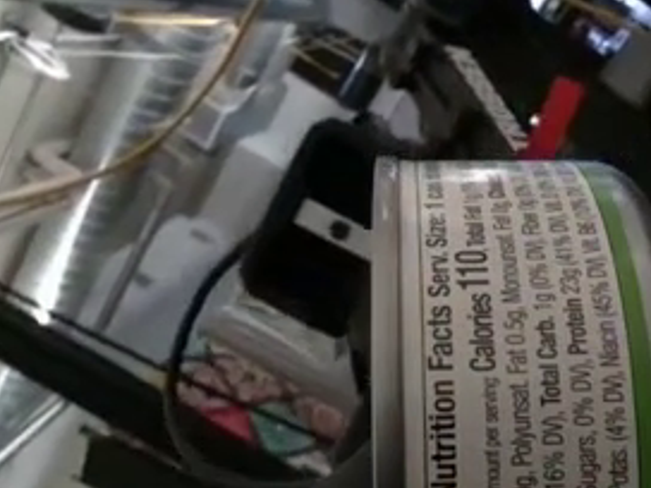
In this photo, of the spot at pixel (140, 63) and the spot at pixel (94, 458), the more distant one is the spot at pixel (140, 63).
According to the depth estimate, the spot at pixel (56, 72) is 3.7 metres from the camera.
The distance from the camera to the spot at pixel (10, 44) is 3.5 metres.
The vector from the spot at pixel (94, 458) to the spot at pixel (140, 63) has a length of 2.1 metres.
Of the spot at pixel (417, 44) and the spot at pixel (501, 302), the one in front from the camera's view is the spot at pixel (501, 302).
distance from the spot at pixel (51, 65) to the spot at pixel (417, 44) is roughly 3.4 metres
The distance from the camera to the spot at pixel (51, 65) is 3.6 metres.
